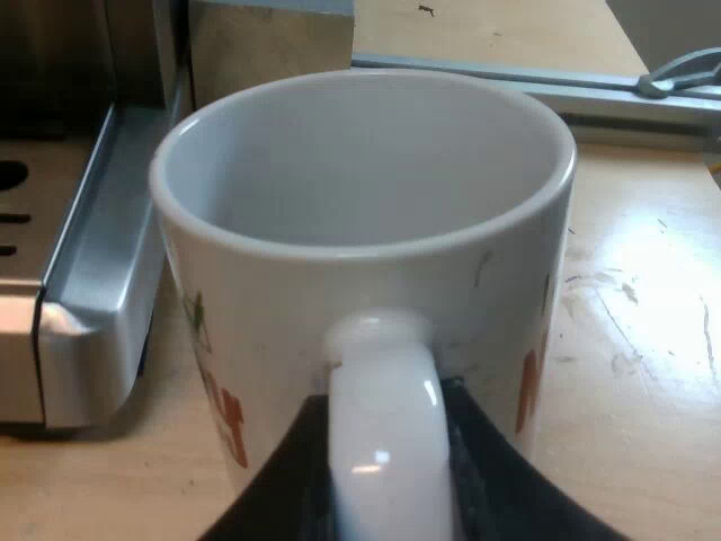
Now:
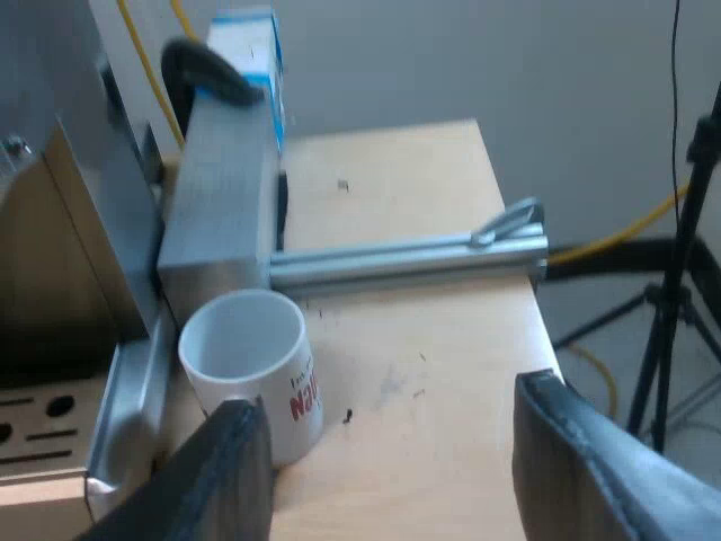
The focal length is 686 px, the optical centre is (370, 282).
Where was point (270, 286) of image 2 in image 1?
hidden
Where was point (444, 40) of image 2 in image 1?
out of view
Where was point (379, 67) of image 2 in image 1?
out of view
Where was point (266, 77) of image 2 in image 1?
out of view
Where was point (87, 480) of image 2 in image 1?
[41, 306]
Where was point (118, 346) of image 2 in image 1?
[114, 107]
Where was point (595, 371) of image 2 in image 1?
hidden
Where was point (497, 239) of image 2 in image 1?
[674, 92]
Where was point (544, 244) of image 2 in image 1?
out of view
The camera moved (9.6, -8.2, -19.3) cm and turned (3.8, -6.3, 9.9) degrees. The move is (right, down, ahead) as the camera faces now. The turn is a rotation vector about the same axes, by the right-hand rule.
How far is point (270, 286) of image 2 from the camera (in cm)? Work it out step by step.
In image 1: hidden, so can't triangulate
Depth ≈ 58.0 cm
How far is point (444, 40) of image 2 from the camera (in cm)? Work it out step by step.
In image 1: out of view, so can't triangulate
Depth ≈ 125.9 cm
